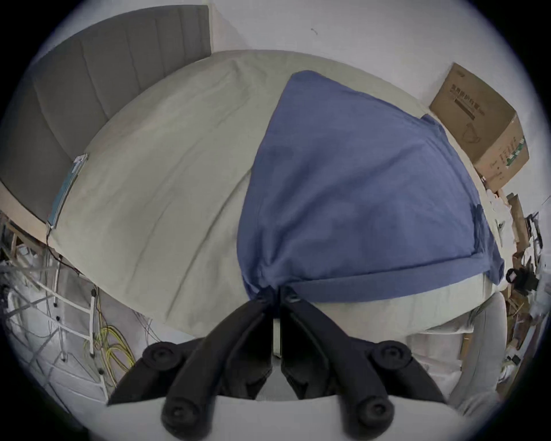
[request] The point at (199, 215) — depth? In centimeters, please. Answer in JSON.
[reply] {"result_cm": 14}
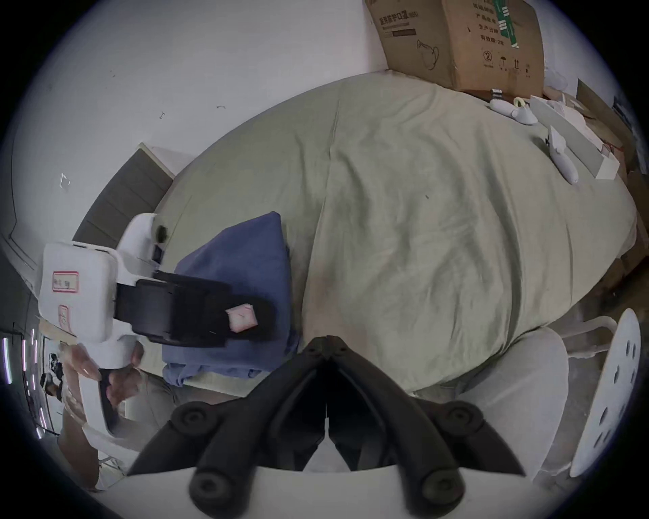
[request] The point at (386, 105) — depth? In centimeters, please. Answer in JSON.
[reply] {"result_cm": 35}
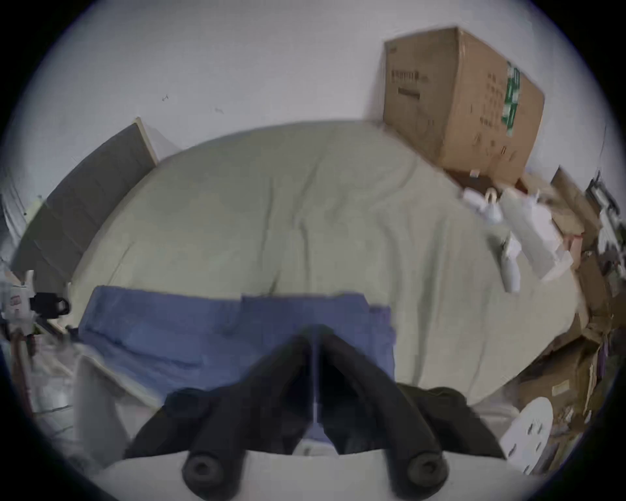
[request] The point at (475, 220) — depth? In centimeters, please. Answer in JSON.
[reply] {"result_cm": 33}
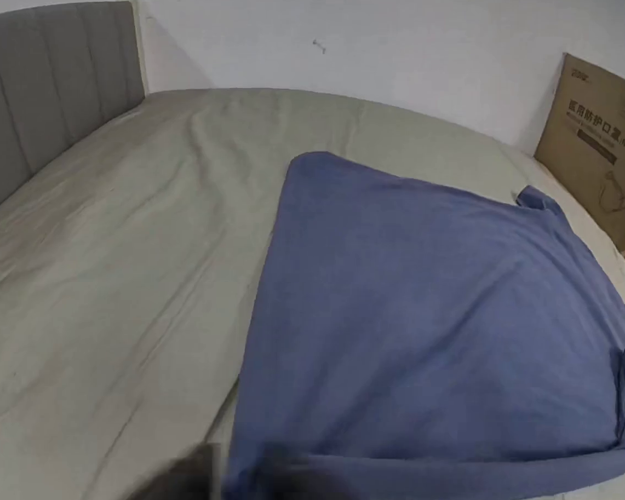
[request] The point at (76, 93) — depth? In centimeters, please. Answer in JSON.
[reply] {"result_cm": 53}
